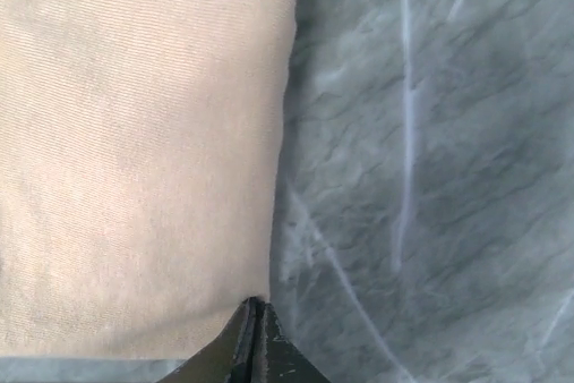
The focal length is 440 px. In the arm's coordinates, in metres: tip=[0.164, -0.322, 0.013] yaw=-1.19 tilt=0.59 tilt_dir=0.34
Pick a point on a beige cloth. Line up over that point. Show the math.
Beige cloth: pixel (99, 120)
Spot straight below the gripper: (259, 306)
Offset right in the image ≈ -0.048 m
Offset up in the image ≈ 0.061 m
Image right, in the arm's axes = (cos(yaw), sin(yaw)) = (cos(-1.19), sin(-1.19)) = (0.372, -0.928)
Image up, in the arm's axes = (-sin(yaw), cos(yaw)) = (0.928, 0.372)
Move = offset right * image right + offset up * image up = -0.048 * (0.372, -0.928) + 0.061 * (0.928, 0.372) = (0.039, 0.067) m
Goal = tip + move = (0.164, -0.322) + (0.039, 0.067) = (0.203, -0.255) m
Distance to move = sqrt(0.039^2 + 0.067^2) = 0.078 m
Lined up already (within 0.02 m)? 0.078 >= 0.02, so no
